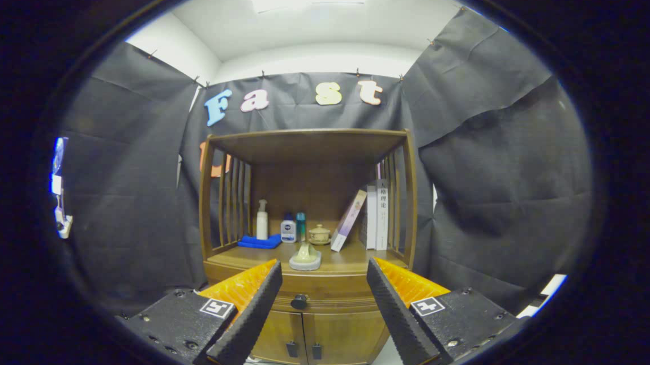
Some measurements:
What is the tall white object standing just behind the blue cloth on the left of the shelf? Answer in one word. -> Bottle
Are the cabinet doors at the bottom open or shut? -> The cabinet doors are shut.
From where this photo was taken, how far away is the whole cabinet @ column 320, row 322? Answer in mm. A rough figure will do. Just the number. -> 329
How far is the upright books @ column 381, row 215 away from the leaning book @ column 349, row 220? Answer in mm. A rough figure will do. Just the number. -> 103
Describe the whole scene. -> A wooden cabinet with an open shelf stands in front of black cloth hangings with colourful letters on them. The shelf holds bottles, a blue cloth, a small lidded pot and some books. The two jaws of a gripper reach in from the bottom of the view.
